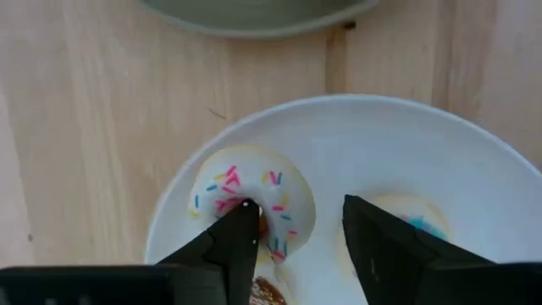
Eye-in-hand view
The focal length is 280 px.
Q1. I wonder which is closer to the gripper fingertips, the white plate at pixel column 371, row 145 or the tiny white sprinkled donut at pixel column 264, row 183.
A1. the tiny white sprinkled donut

